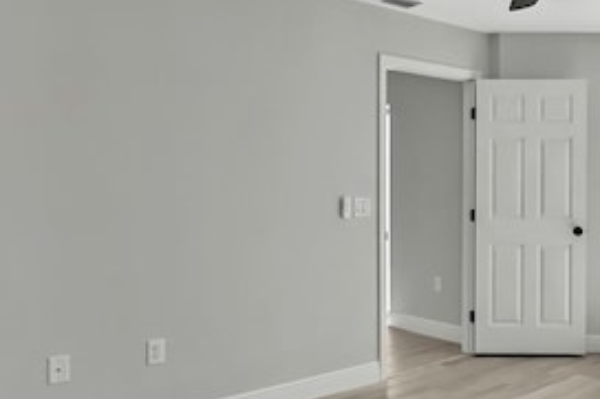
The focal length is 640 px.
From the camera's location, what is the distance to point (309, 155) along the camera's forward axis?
406 cm

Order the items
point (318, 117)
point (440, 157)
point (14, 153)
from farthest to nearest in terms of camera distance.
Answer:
point (440, 157)
point (318, 117)
point (14, 153)

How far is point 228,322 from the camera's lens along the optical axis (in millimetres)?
3796

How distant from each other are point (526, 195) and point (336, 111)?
5.44ft

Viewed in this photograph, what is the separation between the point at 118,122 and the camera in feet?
11.4

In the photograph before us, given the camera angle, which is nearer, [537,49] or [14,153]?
[14,153]

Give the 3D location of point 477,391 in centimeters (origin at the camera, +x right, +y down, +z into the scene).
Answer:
(114, 123, 396)

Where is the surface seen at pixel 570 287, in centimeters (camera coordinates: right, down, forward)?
(206, 68, 457)

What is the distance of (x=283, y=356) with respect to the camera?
398cm

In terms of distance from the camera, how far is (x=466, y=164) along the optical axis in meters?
4.87

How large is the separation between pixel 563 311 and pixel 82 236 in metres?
3.28

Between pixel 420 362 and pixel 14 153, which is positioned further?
pixel 420 362

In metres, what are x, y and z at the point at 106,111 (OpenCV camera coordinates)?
(-0.89, -0.44, 3.45)

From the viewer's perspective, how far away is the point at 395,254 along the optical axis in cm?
584

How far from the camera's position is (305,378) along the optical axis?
405 cm

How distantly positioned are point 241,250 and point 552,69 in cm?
277

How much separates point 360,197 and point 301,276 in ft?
2.17

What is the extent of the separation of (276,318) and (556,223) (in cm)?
222

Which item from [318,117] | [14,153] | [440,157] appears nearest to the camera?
[14,153]

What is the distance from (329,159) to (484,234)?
146 centimetres

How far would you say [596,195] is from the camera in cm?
464

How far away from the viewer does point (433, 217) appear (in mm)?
5375

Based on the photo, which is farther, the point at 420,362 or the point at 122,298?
the point at 420,362
